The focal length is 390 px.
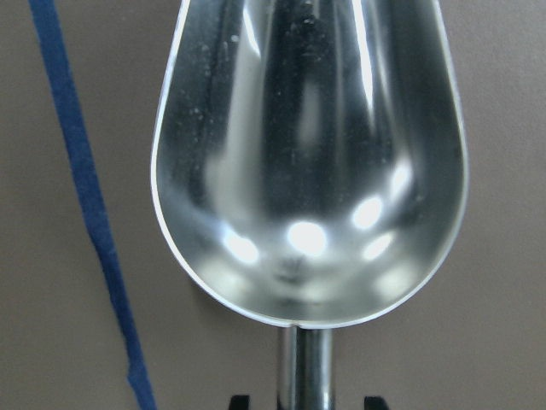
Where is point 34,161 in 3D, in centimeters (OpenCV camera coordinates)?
(-9.8, -1.7, 16.0)

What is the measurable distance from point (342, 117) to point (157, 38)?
0.080 metres

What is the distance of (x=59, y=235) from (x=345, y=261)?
0.118 metres

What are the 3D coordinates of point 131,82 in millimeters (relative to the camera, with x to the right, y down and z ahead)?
(-57, -49, 158)

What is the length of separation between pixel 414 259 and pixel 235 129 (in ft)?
0.272

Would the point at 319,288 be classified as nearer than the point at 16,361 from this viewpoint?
Yes

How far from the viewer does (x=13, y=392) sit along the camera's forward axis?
0.559ft

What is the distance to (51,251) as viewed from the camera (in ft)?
0.540

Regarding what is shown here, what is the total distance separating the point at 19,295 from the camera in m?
0.166

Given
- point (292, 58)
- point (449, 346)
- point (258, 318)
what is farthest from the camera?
point (449, 346)

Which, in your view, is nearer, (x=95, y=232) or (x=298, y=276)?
(x=298, y=276)

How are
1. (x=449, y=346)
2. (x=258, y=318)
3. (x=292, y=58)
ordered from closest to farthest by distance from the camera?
(x=258, y=318) < (x=292, y=58) < (x=449, y=346)

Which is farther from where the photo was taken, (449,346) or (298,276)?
(449,346)

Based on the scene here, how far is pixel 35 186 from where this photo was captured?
16.2 centimetres

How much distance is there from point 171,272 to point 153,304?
0.053 feet

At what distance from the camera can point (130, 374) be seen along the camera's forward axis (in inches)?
6.75

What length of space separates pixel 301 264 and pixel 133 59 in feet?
0.343

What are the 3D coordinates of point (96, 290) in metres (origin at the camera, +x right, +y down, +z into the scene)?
(-0.075, 0.037, 0.167)

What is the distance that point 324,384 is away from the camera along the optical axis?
12.1 centimetres

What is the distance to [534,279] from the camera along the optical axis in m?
0.174

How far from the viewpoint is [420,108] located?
0.157 m

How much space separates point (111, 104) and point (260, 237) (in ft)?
0.265

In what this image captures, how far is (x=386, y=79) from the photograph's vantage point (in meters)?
0.155
